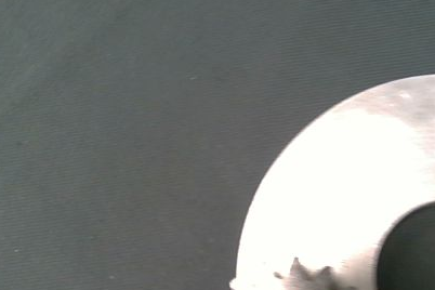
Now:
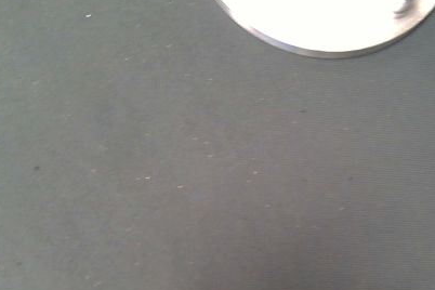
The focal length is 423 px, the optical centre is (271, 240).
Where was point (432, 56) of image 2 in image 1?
out of view
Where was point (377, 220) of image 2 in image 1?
out of view
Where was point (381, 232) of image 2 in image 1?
out of view
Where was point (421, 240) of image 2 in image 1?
out of view
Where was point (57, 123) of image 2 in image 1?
out of view
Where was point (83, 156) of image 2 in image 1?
out of view
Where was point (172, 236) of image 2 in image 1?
out of view
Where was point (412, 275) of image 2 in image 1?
out of view
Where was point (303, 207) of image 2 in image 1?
out of view
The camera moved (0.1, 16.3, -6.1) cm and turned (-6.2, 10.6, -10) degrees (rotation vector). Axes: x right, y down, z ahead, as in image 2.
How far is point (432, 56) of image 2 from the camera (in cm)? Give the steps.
Match in image 1: out of view, so can't triangulate
Depth by eye ≈ 20.9 cm
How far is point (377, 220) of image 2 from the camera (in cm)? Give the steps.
Match in image 1: out of view, so can't triangulate
Depth by eye ≈ 20.4 cm
